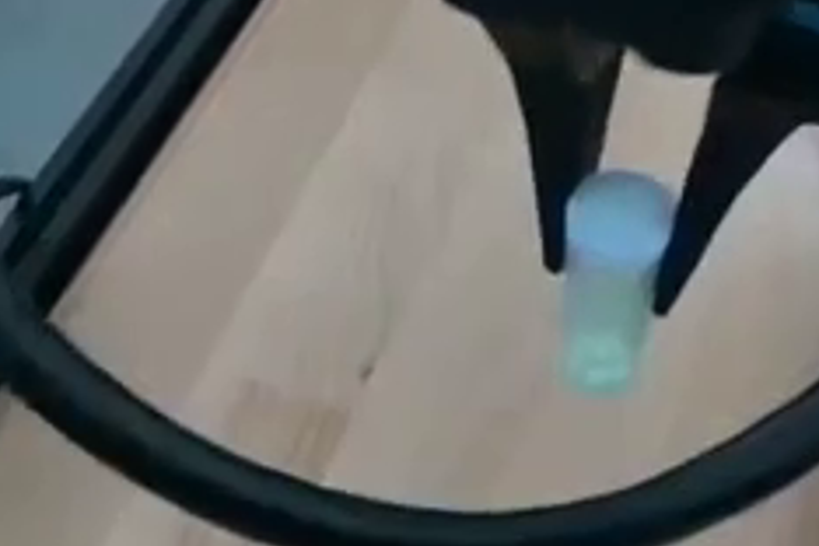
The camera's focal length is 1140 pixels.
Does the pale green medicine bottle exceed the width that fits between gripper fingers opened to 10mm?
Yes

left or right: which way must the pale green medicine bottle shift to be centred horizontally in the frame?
Left

